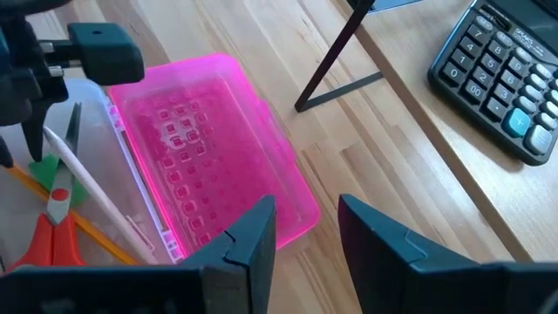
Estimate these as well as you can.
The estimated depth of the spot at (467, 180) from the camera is 21 centimeters.
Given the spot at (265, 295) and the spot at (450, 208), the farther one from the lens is the spot at (450, 208).
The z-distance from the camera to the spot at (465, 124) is 23 centimeters.
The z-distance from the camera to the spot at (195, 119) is 31 centimeters.
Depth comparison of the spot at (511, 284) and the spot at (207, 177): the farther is the spot at (207, 177).
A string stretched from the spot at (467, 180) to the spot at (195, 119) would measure 26 centimeters.
